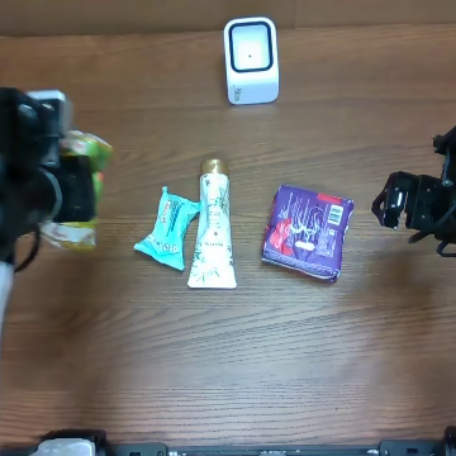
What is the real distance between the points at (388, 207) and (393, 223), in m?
0.022
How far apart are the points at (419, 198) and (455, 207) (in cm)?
4.8
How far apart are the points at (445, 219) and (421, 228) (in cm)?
2.9
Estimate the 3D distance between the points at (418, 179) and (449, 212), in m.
0.054
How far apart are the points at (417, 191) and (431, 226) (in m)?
0.043
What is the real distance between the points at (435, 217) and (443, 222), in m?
0.014
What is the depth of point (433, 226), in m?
0.676
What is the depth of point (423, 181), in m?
0.675
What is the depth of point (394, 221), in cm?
69.3
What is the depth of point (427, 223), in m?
0.674
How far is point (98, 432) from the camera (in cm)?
70.0
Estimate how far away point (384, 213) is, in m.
0.692
